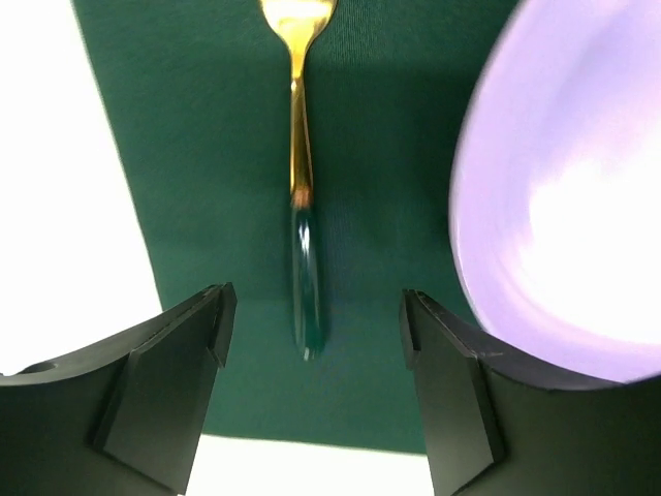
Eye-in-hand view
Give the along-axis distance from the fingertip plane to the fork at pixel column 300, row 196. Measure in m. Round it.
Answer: 0.03 m ahead.
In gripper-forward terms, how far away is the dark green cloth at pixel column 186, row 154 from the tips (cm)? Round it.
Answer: About 4 cm, forward only.
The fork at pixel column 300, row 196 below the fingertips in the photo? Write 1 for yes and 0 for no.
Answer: 0.
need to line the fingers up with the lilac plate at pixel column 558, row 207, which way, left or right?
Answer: Right!
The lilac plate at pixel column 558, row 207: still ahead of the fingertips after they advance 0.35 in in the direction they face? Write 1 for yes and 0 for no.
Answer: 1
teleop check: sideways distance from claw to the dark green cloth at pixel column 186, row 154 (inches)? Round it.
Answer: Looks like 2 in to the left.
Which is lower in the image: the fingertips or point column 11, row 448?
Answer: Point column 11, row 448 is lower in the image.
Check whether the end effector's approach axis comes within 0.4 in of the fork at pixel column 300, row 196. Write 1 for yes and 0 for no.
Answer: 0
